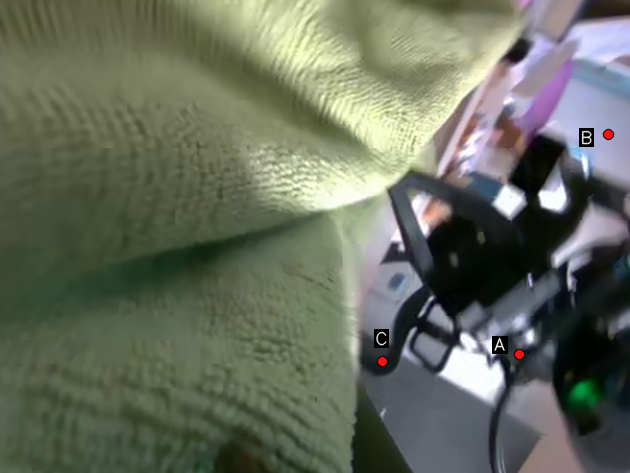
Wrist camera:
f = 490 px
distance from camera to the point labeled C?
74.3 inches
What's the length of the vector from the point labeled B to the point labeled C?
79.8 inches
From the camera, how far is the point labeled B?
109.7 inches
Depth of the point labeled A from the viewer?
12.8 inches
